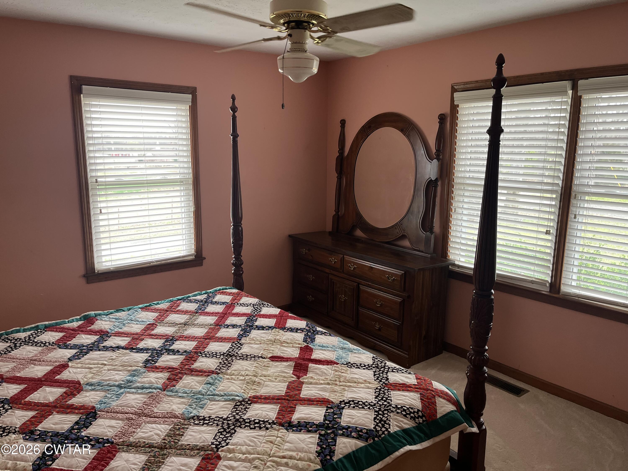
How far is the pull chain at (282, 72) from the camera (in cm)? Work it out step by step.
Endpoints: (287, 35), (283, 109)
True size ≈ 31.4 cm
Apparent size = √((287 - 283)² + (109 - 35)²) = 74 px
Focal length ≈ 470 px
Distance = focal length × true size / apparent size = 470 × 31.4 / 74 = 199.4 cm
